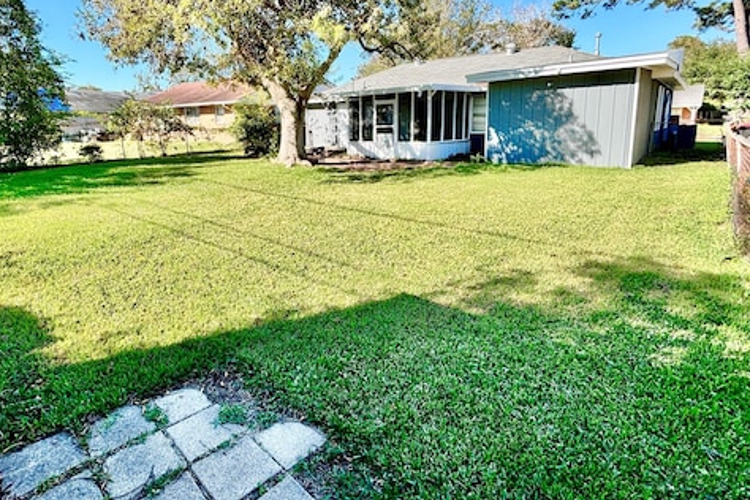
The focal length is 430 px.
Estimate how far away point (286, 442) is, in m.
2.121
